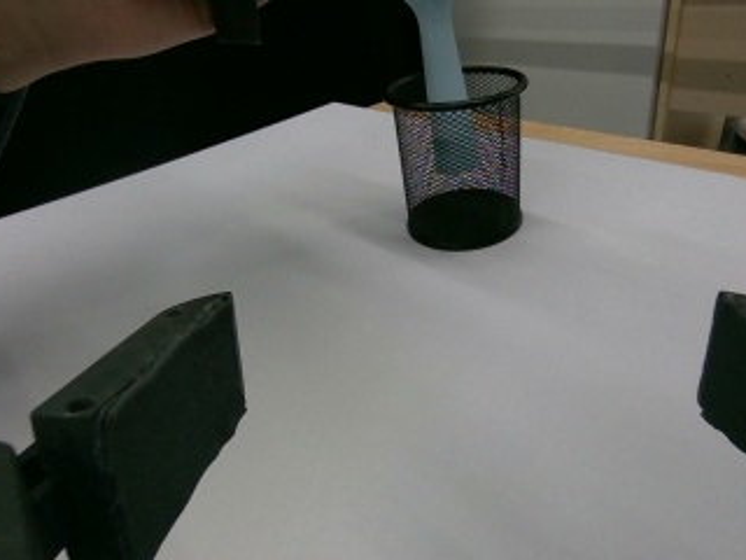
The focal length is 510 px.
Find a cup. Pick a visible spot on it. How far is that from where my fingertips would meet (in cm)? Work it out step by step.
Where the fingertips would meet: at (465, 308), depth ≈ 11.2 cm
Cup: at (455, 134), depth ≈ 29.3 cm
Ahead = object depth − fingertip depth = 29.3 − 11.2 = 18.1 cm
Right of the fingertips ≈ 0.9 cm
Down from the fingertips ≈ -9.0 cm
Straight-line distance = √(ahead² + right² + down²) = √(18.1² + 0.9² + (-9.0)²) = 20.2 cm
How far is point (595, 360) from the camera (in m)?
0.241
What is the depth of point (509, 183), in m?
0.325
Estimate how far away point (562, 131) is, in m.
0.558
